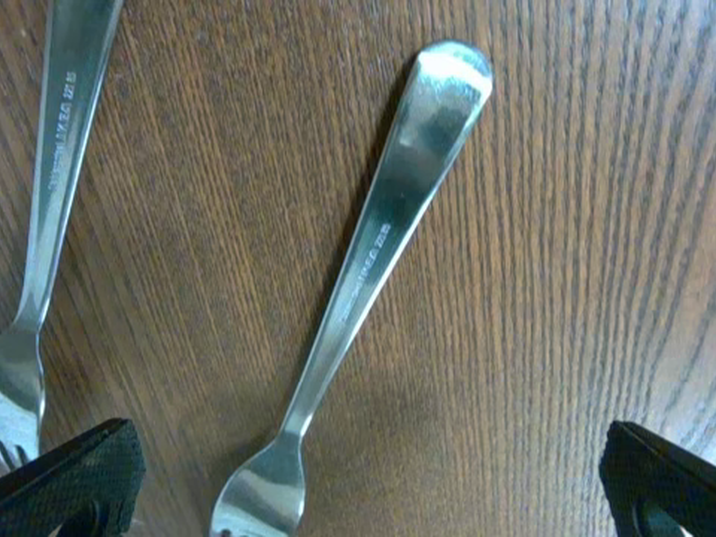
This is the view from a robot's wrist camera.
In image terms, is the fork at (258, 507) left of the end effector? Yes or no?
yes

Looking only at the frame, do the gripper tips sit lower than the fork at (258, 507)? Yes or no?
no

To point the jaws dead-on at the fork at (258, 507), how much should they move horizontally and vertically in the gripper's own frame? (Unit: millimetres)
left: 35; down: 67

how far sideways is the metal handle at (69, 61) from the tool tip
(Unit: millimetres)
left: 73

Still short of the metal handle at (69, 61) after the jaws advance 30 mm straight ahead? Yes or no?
yes

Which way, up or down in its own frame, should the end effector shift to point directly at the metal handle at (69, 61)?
up

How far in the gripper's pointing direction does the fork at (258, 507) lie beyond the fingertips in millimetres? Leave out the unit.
39

